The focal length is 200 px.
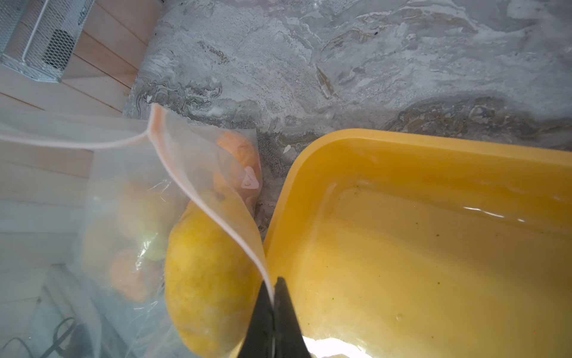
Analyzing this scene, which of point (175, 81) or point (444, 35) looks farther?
point (175, 81)

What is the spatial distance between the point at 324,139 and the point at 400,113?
0.109 meters

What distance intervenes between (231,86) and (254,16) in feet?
0.430

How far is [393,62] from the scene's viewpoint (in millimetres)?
230

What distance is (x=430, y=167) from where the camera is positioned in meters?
0.159

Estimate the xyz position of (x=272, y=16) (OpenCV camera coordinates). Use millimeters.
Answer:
(-3, -255, 340)

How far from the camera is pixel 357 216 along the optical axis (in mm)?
206

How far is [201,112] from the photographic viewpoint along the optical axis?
366mm

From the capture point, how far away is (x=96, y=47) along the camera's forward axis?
0.493 metres

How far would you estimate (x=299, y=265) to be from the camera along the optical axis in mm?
213

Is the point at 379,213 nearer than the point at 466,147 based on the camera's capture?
No

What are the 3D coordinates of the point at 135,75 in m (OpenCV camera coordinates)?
(-0.398, -0.270, 0.575)

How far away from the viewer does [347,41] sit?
26.3 cm

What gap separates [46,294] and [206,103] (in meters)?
0.575

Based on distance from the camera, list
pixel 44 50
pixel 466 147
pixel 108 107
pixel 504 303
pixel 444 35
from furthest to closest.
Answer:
pixel 108 107 → pixel 44 50 → pixel 444 35 → pixel 504 303 → pixel 466 147

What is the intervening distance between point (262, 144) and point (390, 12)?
219 mm

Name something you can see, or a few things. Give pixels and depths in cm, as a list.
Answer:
- tray wall (309, 173): 18.3 cm

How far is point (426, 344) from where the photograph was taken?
0.535 ft
